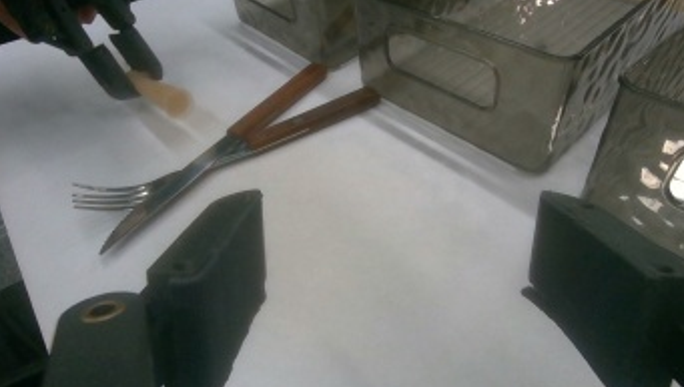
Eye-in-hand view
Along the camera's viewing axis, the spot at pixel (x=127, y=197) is 273 millimeters out.
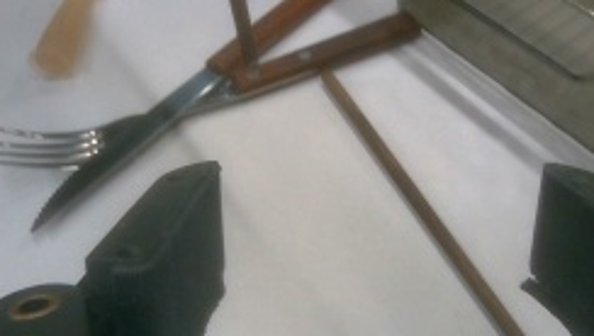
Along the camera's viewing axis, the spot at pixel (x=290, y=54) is 260 millimeters out.
